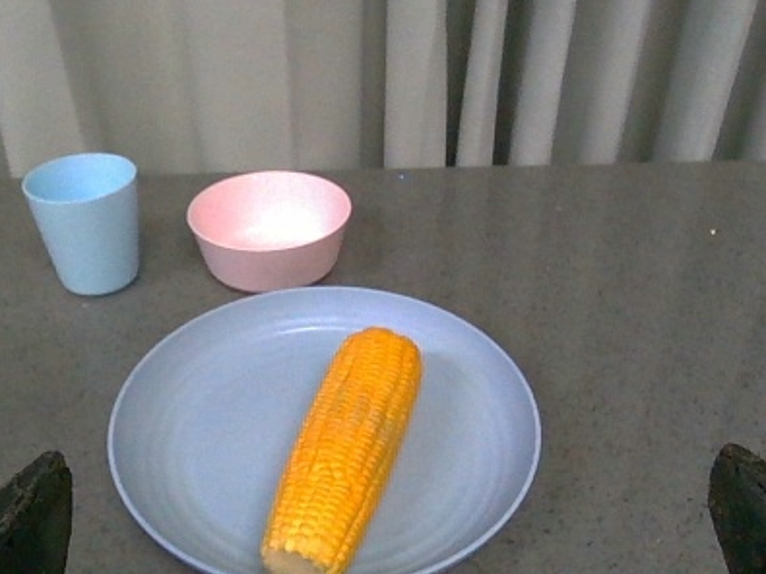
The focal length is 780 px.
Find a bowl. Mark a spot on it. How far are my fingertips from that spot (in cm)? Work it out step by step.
Where the fingertips would meet: pixel (384, 469), depth ≈ 10.0 cm
Bowl: pixel (270, 227), depth ≈ 60.0 cm
Ahead = object depth - fingertip depth = 60.0 - 10.0 = 50.0 cm
Right of the fingertips ≈ -4.9 cm
Down from the fingertips ≈ -7.5 cm
Total distance = sqrt(ahead^2 + right^2 + down^2) = sqrt(50.0^2 + (-4.9)^2 + (-7.5)^2) = 50.8 cm
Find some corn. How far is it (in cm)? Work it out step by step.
Pixel: (344, 456)
Edges: (297, 442), (389, 477)
Apparent size = sqrt((389 - 297)^2 + (477 - 442)^2) = 98 px
Actual size ≈ 4.6 cm
Depth = focal length * actual size / apparent size = 780 * 4.6 / 98 = 36.6 cm
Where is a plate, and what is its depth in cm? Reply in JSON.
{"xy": [210, 408], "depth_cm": 43.7}
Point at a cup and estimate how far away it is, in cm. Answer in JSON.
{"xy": [80, 208], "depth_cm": 49.7}
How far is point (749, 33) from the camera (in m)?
0.658
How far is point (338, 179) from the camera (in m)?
0.695
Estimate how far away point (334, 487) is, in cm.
33.9
